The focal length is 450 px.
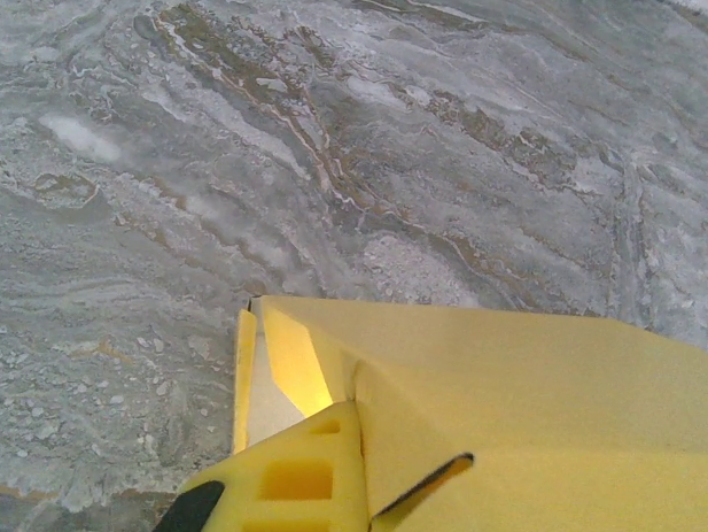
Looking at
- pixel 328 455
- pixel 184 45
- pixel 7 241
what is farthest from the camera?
pixel 184 45

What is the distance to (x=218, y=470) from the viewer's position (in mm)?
66

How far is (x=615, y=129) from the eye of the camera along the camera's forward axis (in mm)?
355

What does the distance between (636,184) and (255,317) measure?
0.310m

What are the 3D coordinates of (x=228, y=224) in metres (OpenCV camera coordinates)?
(-0.057, -0.019, 0.206)

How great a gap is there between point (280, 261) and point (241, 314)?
3.2 centimetres

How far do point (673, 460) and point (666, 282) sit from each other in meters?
0.311

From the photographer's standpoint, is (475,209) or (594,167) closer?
(475,209)

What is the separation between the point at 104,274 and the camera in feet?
0.587

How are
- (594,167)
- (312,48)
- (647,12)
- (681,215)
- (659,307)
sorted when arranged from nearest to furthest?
(312,48), (659,307), (594,167), (681,215), (647,12)

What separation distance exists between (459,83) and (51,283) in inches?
10.26

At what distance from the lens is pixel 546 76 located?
342 mm

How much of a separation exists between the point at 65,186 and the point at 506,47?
30.7 centimetres

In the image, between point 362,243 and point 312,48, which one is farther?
point 312,48

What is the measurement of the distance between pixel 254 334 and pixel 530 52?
30.6 centimetres

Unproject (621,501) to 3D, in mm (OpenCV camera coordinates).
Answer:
(32, 28, 53)

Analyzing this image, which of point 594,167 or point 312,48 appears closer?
point 312,48

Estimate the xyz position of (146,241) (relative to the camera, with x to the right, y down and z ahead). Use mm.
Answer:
(-87, -10, 189)

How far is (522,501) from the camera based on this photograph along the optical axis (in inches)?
2.22

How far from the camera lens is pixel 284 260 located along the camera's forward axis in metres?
0.210

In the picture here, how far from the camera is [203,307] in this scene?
0.189 m

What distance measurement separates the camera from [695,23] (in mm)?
485

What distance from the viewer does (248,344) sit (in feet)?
0.621
